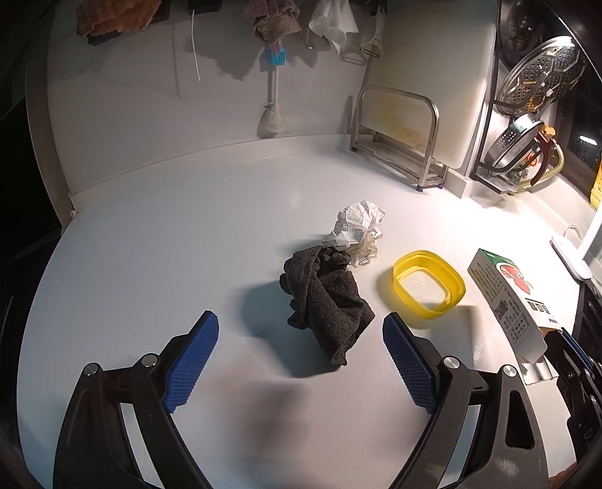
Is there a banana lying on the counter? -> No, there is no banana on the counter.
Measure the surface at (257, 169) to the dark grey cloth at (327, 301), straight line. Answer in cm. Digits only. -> 33.1
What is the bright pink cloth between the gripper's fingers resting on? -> The cloth is dark grey, and it's on a white counter.
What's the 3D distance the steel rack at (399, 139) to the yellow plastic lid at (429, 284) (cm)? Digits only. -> 30.3
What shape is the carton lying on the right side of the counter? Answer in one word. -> Rectangular
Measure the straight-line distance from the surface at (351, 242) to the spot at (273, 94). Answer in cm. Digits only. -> 36.8
